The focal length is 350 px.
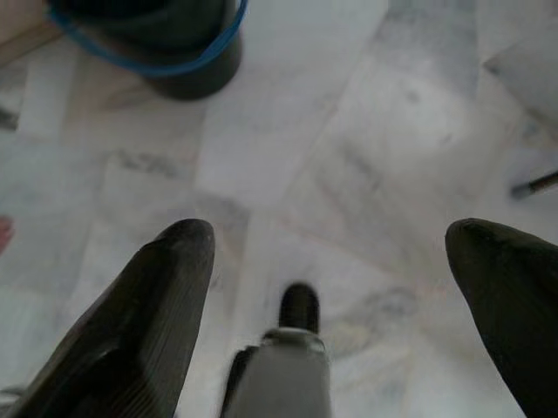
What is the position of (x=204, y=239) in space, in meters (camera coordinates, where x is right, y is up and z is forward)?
(-0.019, -0.010, 0.092)

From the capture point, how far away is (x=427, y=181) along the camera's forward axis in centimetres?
63.7

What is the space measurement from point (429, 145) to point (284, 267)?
349 millimetres

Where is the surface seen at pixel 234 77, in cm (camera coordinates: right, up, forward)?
(-8.2, 23.8, 66.3)

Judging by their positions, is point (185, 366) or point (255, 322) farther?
point (255, 322)

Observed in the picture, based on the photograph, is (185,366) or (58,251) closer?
(185,366)

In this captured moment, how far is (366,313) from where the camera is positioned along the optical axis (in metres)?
0.62

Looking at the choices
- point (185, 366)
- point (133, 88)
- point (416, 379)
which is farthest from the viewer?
point (133, 88)

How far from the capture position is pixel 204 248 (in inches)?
3.61

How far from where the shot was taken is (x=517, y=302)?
6.9 cm

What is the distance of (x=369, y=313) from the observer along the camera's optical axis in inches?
24.36

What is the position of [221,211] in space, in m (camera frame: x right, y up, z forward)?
(-0.101, -0.014, 0.642)

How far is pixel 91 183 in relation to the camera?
26.39 inches

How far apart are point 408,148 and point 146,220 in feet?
1.65

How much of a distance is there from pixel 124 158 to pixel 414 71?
579 millimetres

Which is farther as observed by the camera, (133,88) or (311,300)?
(133,88)

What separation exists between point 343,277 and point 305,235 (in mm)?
100

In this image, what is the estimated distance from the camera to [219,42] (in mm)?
549

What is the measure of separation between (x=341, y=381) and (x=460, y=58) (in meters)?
0.64

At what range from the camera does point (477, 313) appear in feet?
0.28

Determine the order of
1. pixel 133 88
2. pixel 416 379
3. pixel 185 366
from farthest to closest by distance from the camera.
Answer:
1. pixel 133 88
2. pixel 416 379
3. pixel 185 366

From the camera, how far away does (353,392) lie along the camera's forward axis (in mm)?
609

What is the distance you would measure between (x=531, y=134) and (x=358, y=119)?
0.33 metres
